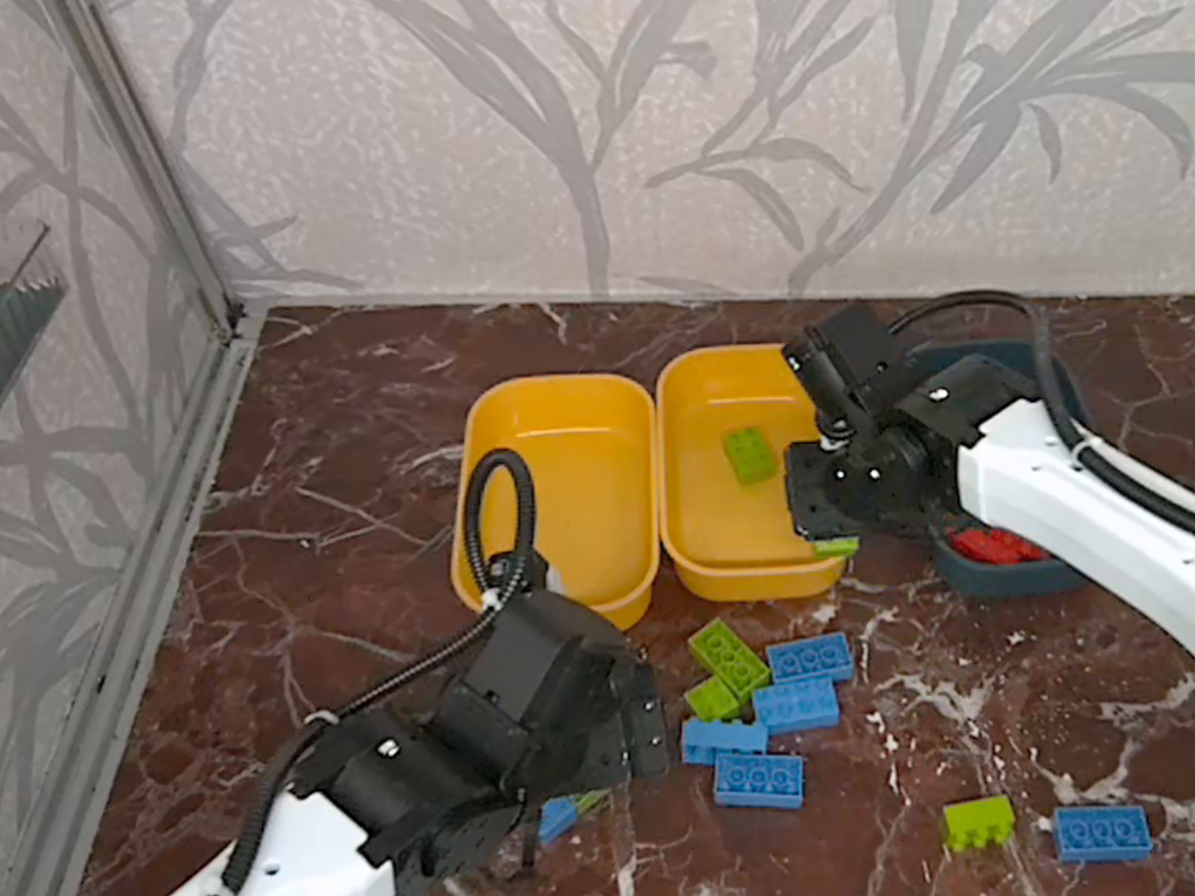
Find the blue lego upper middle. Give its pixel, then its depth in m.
(791, 704), 0.938 m
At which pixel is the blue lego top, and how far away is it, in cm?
(814, 658), 95.9 cm
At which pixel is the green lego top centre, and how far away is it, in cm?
(733, 671), 95.3 cm
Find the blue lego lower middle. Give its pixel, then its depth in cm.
(738, 782), 90.2 cm
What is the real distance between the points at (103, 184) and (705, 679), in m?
0.684
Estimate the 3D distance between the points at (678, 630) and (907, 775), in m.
0.213
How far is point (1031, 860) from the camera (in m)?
0.877
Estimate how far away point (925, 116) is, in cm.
111.2
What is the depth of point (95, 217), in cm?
106.5
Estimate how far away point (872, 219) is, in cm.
120.1
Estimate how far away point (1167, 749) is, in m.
0.939
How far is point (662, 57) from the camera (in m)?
1.065
